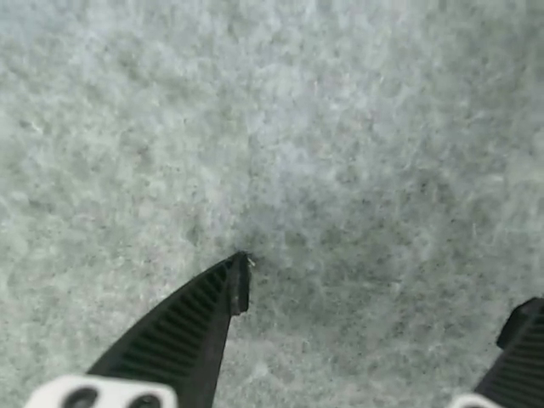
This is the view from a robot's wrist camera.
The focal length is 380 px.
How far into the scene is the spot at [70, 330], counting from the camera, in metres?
0.121 m, roughly.
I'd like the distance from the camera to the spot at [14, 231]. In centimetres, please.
I'd say 11.2 cm.
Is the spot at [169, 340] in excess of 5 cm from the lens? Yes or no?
yes
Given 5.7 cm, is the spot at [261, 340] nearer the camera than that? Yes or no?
no
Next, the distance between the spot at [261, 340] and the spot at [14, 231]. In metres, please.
roughly 0.081 m
